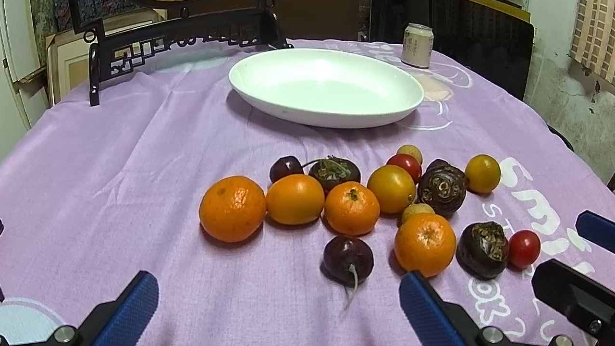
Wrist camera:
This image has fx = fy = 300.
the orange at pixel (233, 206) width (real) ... 0.045 meters
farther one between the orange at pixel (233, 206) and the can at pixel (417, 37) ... the can
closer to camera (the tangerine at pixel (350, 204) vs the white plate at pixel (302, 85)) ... the tangerine
